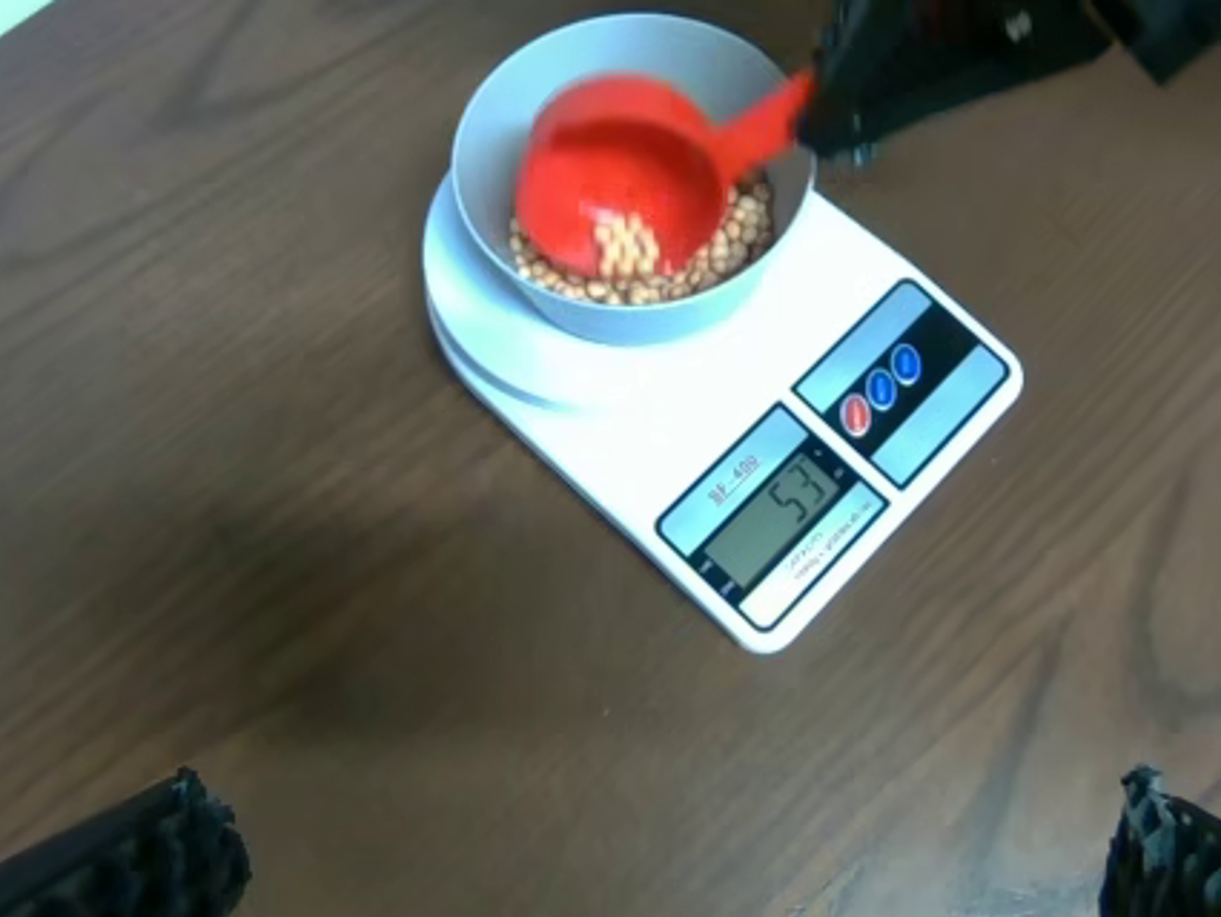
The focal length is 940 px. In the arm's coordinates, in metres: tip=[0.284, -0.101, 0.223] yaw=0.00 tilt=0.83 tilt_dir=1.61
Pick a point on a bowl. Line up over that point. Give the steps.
Bowl: at (674, 47)
Where the gripper would land: (696, 868)
Error right in the picture ~ -0.007 m
Error up in the picture ~ 0.272 m
Picture right, in the arm's axes = (cos(yaw), sin(yaw)) = (cos(0.00), sin(0.00)) = (1.000, 0.000)
Picture up, in the arm's axes = (-sin(yaw), cos(yaw)) = (0.000, 1.000)
Move = error right * picture right + error up * picture up = -0.007 * (1.000, 0.000) + 0.272 * (0.000, 1.000) = (-0.007, 0.272) m
New position = tip + move = (0.284, -0.101) + (-0.007, 0.272) = (0.277, 0.171) m
Length of the move = sqrt((-0.007)**2 + 0.272**2) = 0.272 m
Already lined up (within 0.02 m)? 0.272 >= 0.02, so no
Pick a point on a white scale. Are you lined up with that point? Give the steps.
White scale: at (692, 431)
Where the gripper would land: (696, 868)
Error right in the picture ~ -0.001 m
Error up in the picture ~ 0.148 m
Picture right, in the arm's axes = (cos(yaw), sin(yaw)) = (cos(0.00), sin(0.00)) = (1.000, 0.000)
Picture up, in the arm's axes = (-sin(yaw), cos(yaw)) = (0.000, 1.000)
Move = error right * picture right + error up * picture up = -0.001 * (1.000, 0.000) + 0.148 * (0.000, 1.000) = (-0.001, 0.148) m
New position = tip + move = (0.284, -0.101) + (-0.001, 0.148) = (0.283, 0.047) m
Length of the move = sqrt((-0.001)**2 + 0.148**2) = 0.148 m
Lined up (within 0.02 m)? 0.148 >= 0.02, so no
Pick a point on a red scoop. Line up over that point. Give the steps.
Red scoop: at (629, 153)
Where the gripper would land: (696, 868)
Error right in the picture ~ -0.019 m
Error up in the picture ~ 0.200 m
Picture right, in the arm's axes = (cos(yaw), sin(yaw)) = (cos(0.00), sin(0.00)) = (1.000, 0.000)
Picture up, in the arm's axes = (-sin(yaw), cos(yaw)) = (0.000, 1.000)
Move = error right * picture right + error up * picture up = -0.019 * (1.000, 0.000) + 0.200 * (0.000, 1.000) = (-0.019, 0.200) m
New position = tip + move = (0.284, -0.101) + (-0.019, 0.200) = (0.265, 0.099) m
Length of the move = sqrt((-0.019)**2 + 0.200**2) = 0.201 m
Already lined up (within 0.02 m)? 0.201 >= 0.02, so no
